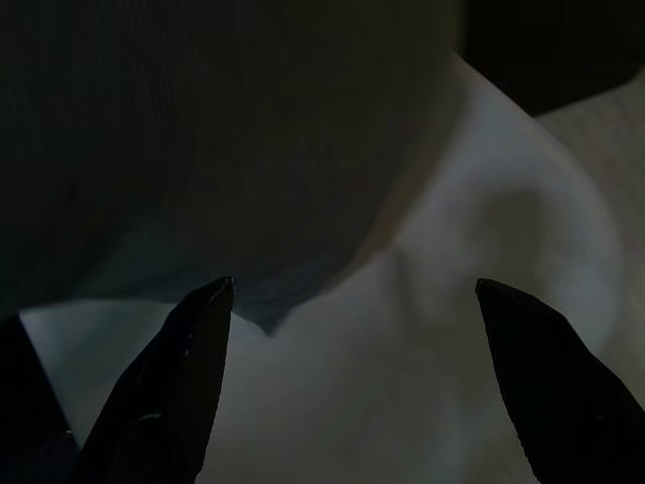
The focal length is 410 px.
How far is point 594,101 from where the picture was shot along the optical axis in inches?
34.29

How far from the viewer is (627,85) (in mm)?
868

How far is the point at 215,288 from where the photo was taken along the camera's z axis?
107mm

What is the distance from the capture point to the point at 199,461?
84 millimetres

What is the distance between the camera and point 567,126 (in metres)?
0.86

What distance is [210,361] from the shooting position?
0.294 ft

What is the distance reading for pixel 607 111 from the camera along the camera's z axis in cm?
86.0

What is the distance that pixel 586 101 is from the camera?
87.3cm

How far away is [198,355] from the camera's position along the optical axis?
3.28 inches
